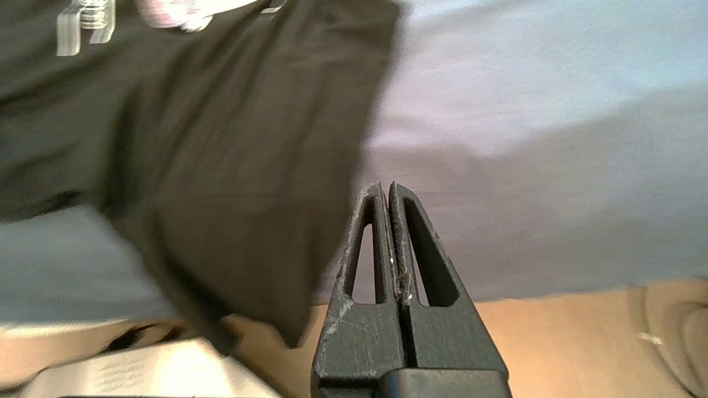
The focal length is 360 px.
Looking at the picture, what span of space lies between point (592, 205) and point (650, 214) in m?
0.044

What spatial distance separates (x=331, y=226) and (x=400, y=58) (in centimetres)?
15.9

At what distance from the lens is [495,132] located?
0.278m

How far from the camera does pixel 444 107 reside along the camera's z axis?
288 mm

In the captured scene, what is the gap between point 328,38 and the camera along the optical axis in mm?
322

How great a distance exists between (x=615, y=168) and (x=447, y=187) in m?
0.127

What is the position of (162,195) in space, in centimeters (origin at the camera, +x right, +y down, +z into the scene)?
(-15.2, -0.5, 28.0)

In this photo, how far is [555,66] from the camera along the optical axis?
295 millimetres

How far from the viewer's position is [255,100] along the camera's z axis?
1.003ft

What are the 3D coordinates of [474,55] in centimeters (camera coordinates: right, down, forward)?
(10.1, -12.6, 30.8)

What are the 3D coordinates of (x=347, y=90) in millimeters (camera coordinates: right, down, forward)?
(-8, -92, 297)

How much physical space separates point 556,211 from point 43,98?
43.8cm

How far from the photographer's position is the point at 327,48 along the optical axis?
1.042ft

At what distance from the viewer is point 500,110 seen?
0.931 feet

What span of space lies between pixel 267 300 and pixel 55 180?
0.639 feet

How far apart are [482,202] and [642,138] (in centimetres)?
13.0

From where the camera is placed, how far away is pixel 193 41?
339 millimetres

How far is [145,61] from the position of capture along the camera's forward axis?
32.7cm
